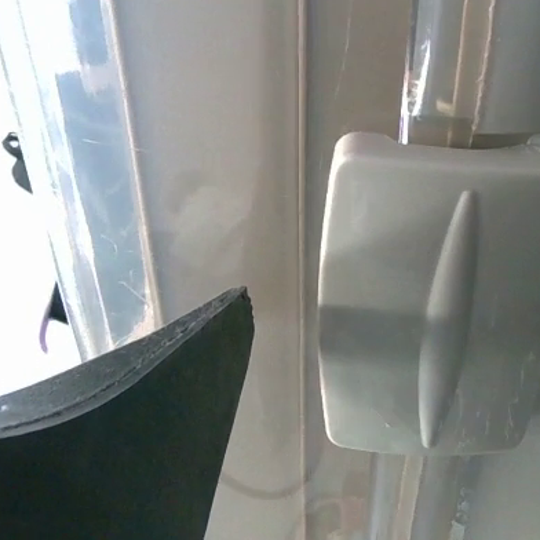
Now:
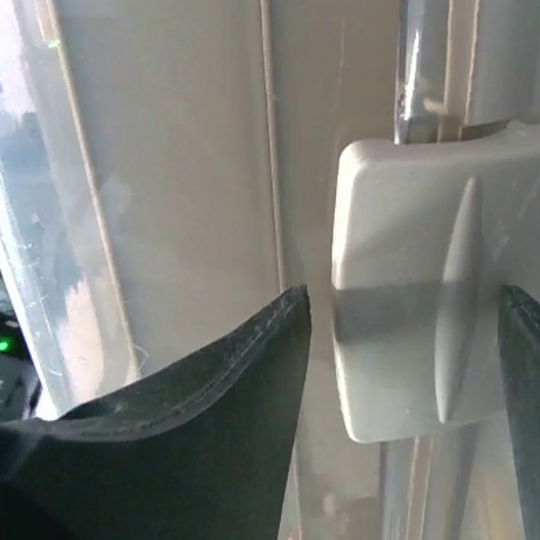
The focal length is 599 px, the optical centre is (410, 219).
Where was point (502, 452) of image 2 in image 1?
[496, 494]
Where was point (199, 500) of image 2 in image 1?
on the gripper
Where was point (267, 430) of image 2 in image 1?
on the gripper
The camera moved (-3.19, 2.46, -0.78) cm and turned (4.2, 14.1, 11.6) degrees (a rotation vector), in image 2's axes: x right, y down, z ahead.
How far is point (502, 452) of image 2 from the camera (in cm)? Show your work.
In image 1: (496, 494)
Lens distortion: small
Without the rotation = (496, 494) rotated by (-4.2, -14.1, -11.6) degrees = (408, 535)
Shift in x = 408 - 502 = -94 px
Pixels from centre = 408 - 410 = -2 px
Depth = (focal length * move right - pixels from centre * move ahead) / shift = (599 * (-3.19) - (-2) * (-0.78)) / (-94) = (-1910.81 - 1.56) / (-94) = -1912.37 / (-94) = 20.3 cm
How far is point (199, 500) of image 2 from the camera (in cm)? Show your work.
In image 1: it moves with the camera, so can't triangulate
Depth by eye: about 6.8 cm
